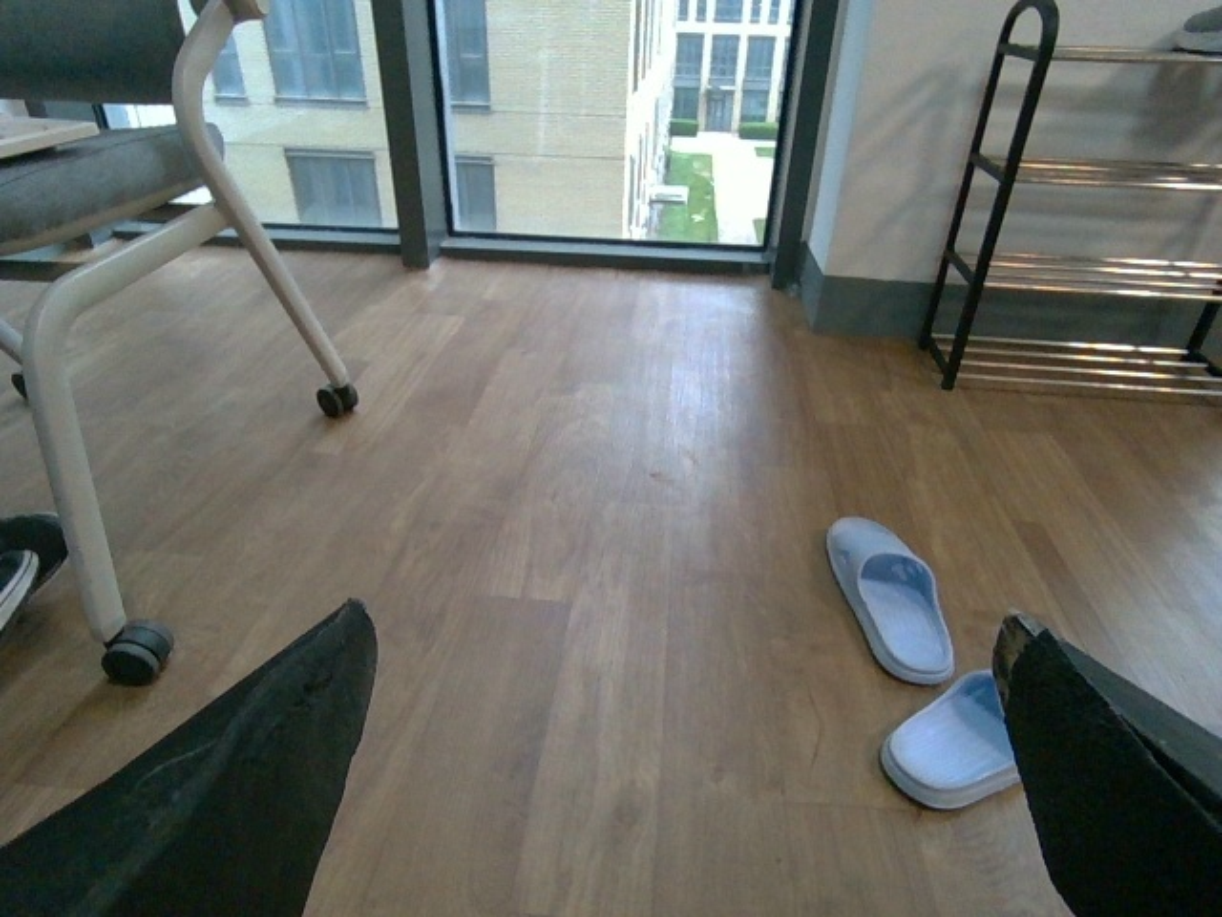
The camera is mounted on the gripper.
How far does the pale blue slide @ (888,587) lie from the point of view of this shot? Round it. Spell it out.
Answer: eighty-one centimetres
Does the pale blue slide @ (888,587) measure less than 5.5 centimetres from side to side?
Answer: no
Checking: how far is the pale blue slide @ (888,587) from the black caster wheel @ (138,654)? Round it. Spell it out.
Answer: seventy-four centimetres
